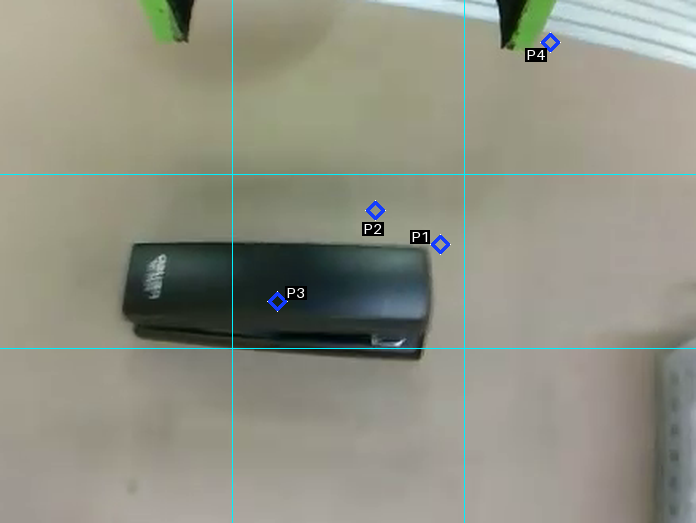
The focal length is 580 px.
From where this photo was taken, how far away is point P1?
10.0 in

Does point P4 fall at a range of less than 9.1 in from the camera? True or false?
False

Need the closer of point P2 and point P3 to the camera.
Point P3

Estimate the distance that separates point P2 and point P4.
6.3 in

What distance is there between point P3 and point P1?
3.7 in

